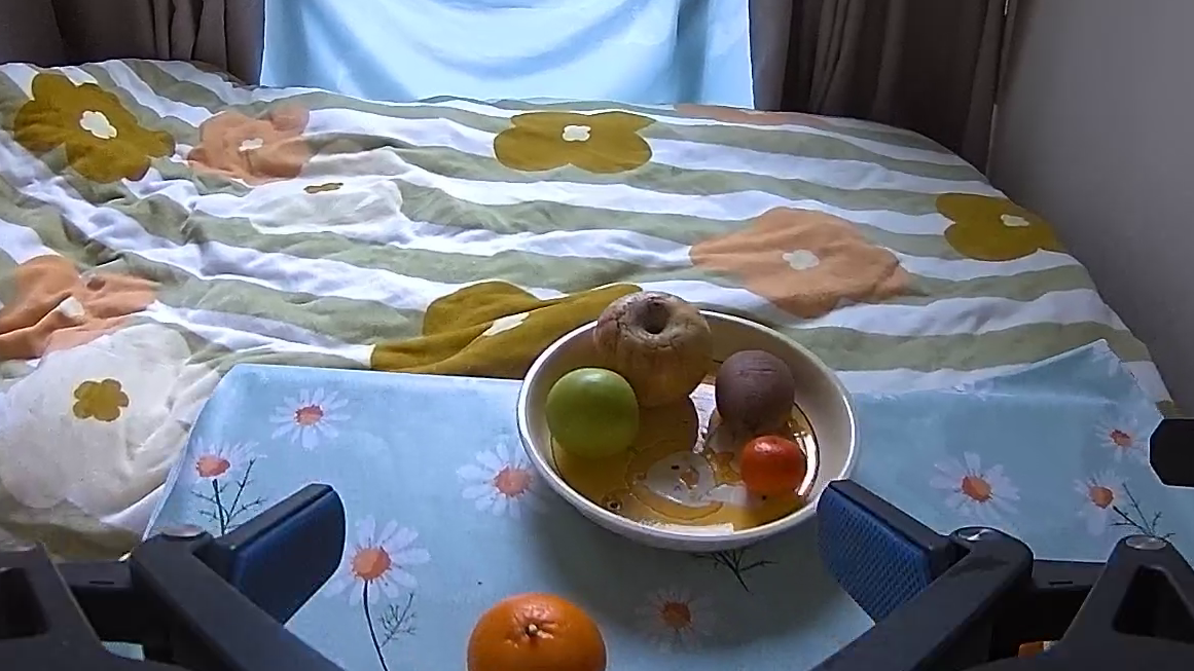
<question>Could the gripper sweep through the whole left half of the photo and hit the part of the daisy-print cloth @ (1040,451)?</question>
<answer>no</answer>
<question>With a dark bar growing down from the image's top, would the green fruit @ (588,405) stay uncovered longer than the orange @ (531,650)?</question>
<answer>no</answer>
